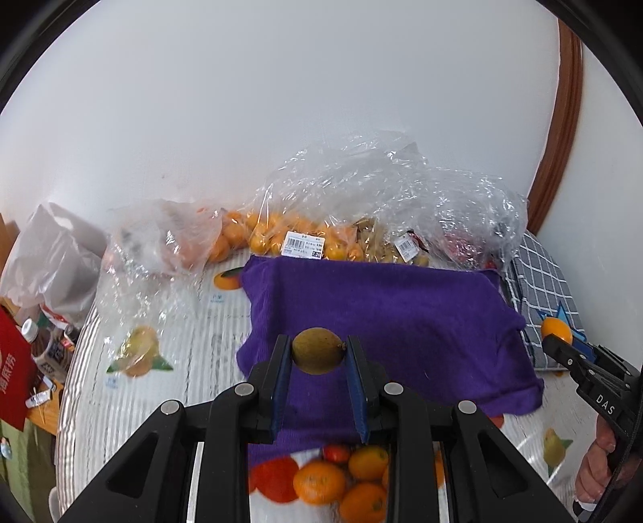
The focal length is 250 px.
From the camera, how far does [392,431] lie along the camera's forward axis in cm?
6.5

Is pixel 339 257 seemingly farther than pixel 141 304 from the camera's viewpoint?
Yes

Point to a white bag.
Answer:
(52,261)

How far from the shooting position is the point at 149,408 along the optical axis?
0.574 ft

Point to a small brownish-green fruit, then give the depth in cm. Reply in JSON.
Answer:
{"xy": [317, 349], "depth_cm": 10.8}

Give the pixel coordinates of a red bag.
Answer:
[12,378]

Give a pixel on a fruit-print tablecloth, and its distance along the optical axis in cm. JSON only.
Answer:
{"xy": [161, 342], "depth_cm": 23.0}

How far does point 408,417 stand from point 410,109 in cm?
44.3

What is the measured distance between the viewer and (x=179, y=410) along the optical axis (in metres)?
0.063

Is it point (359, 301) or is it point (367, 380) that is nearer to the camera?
point (367, 380)

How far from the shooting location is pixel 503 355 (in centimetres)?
25.0

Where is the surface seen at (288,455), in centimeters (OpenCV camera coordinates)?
(-2.5, 15.1, 17.2)

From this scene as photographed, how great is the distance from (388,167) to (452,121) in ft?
0.589

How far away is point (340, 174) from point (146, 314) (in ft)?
1.093

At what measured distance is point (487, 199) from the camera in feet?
0.891

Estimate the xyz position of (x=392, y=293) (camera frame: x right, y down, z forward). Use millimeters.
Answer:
(102, 19, 322)

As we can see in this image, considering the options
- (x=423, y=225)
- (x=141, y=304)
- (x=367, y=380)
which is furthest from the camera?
(x=423, y=225)

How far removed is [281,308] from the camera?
269mm

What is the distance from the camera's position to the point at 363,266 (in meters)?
0.312

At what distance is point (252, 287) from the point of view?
291 millimetres

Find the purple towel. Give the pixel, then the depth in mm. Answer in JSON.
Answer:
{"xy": [381, 318], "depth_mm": 292}

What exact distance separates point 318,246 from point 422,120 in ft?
0.973
